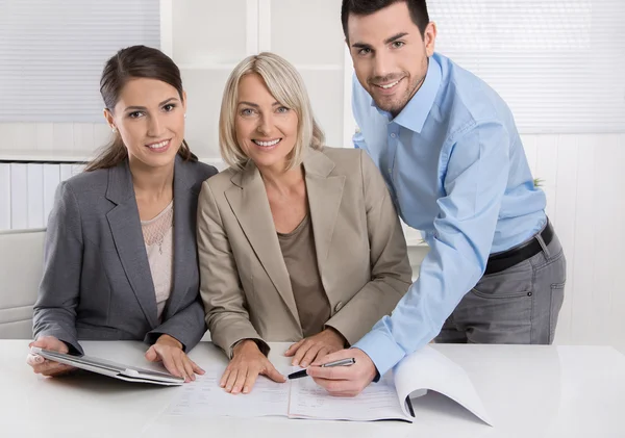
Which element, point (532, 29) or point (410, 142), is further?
point (532, 29)

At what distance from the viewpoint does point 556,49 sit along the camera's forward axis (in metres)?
3.93

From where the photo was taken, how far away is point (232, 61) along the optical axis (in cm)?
371

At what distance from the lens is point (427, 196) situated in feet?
6.39

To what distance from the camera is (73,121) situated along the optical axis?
411cm

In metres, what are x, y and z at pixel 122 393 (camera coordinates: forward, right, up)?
(1.44, -0.41, -0.38)

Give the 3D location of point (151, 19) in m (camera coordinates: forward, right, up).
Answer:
(4.05, -0.98, 1.21)

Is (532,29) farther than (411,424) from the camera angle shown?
Yes

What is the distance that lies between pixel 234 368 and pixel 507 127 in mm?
1041

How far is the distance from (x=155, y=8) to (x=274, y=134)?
2596 mm

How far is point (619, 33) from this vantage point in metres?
3.94

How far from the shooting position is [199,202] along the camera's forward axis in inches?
74.5

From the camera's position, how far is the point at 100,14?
4043 mm

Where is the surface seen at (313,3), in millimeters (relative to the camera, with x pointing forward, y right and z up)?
(3674, 3, 1187)

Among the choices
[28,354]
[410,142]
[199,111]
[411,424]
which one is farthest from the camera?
[199,111]

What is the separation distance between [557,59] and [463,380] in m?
3.06

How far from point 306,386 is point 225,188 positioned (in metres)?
0.66

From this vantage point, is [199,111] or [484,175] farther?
[199,111]

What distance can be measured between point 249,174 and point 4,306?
3.38 ft

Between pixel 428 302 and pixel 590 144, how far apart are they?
2.90m

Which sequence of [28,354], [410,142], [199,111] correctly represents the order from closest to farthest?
[28,354], [410,142], [199,111]

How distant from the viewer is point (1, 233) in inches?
88.3

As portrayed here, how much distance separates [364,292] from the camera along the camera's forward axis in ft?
5.99
